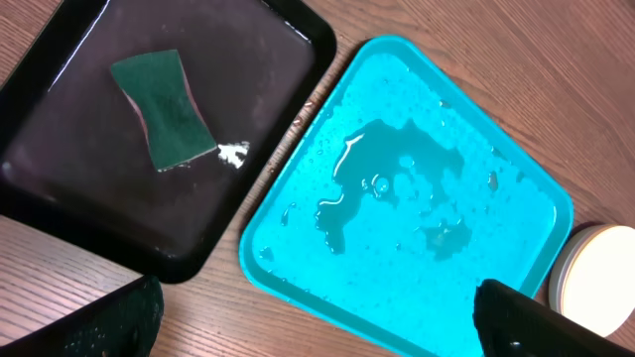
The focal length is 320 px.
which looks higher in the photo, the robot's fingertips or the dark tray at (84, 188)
The dark tray at (84, 188).
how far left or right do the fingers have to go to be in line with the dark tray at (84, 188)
Left 0.202 meters.
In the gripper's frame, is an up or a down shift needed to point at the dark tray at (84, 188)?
Down.
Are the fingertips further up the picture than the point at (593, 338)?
Yes.
